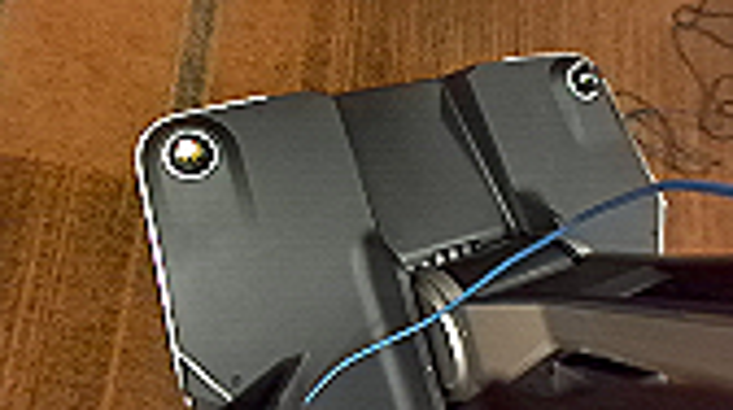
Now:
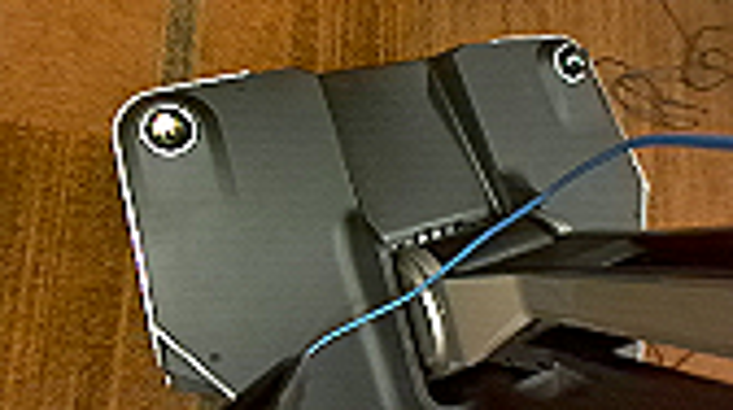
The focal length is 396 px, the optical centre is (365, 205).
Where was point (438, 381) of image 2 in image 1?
[459, 403]
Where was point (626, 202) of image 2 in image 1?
[643, 219]
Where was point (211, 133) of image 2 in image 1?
[232, 158]
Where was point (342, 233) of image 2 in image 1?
[360, 255]
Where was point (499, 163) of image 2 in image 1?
[512, 179]
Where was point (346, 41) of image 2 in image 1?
[358, 65]
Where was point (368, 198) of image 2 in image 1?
[385, 219]
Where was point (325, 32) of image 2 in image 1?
[337, 52]
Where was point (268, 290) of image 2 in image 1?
[288, 311]
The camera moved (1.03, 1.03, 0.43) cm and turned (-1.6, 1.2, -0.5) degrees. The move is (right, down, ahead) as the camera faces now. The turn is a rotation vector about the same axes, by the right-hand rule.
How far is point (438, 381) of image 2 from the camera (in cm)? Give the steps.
Match in image 1: (459, 403)
Lens distortion: small
Corrected for the turn = (459, 403) rotated by (1.6, -1.2, 0.5) degrees = (447, 389)
Parallax in x = 447 - 438 = 9 px, too small to triangulate
Depth by eye ≈ 37.7 cm
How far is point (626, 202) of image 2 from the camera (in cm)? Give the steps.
Match in image 1: (643, 219)
Lens distortion: small
Corrected for the turn = (643, 219) rotated by (1.6, -1.2, 0.5) degrees = (631, 210)
Parallax in y = 210 - 202 = 8 px, too small to triangulate
Depth by eye ≈ 54.9 cm
